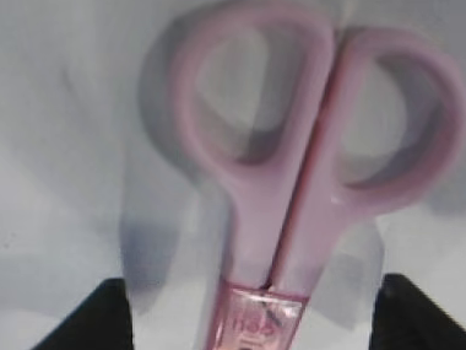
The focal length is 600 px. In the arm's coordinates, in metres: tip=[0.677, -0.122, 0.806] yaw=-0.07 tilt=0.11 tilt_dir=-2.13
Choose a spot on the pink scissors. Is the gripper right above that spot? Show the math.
Pink scissors: at (296, 203)
Going straight down, the gripper lands at: (249, 294)
Error right in the image ≈ 0.008 m
Error up in the image ≈ 0.023 m
Image right, in the arm's axes = (cos(yaw), sin(yaw)) = (cos(-0.07), sin(-0.07)) = (0.998, -0.070)
Image up, in the arm's axes = (-sin(yaw), cos(yaw)) = (0.070, 0.998)
Move = error right × image right + error up × image up = 0.008 × (0.998, -0.070) + 0.023 × (0.070, 0.998) = (0.010, 0.022) m
New position = tip + move = (0.677, -0.122) + (0.010, 0.022) = (0.687, -0.100) m
Length of the move = √(0.010² + 0.022²) = 0.024 m
Lined up (within 0.02 m)? 0.024 ≥ 0.02, so no
